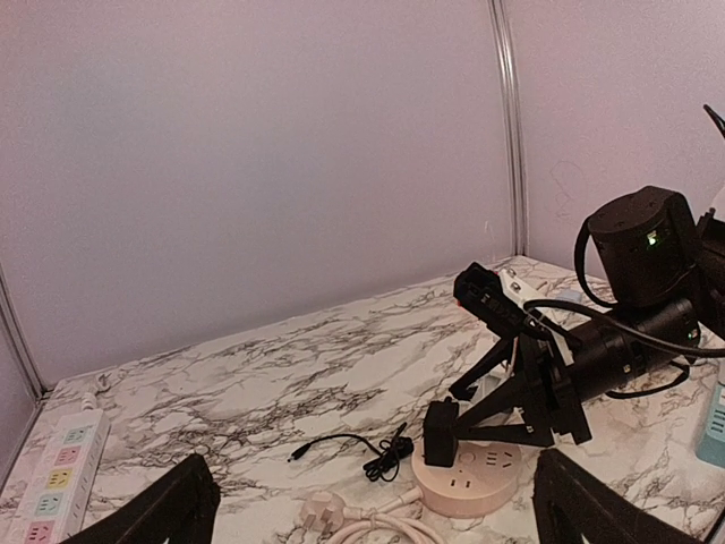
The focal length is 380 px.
Can you tell how far the surface at (155,230) is from the camera? In inches, please. Return JSON.
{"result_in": 24.3}
What's the camera's distance to the surface at (526,419)? In inches, please. Return JSON.
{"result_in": 9.6}
How far does the surface at (219,168) lie from the point of view of this shot? In inches, please. Return JSON.
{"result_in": 25.3}
What distance separates the surface at (117,493) from the camera? In inches, please. Return JSON.
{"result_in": 12.3}
The surface at (348,411) closer than 10 inches to the lens? Return JSON.
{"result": false}
What's the camera depth reading for the surface at (194,74)? In inches, please. Return JSON.
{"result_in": 22.8}
What's the camera's distance to the surface at (249,393)? In inches, please. Return JSON.
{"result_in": 19.7}
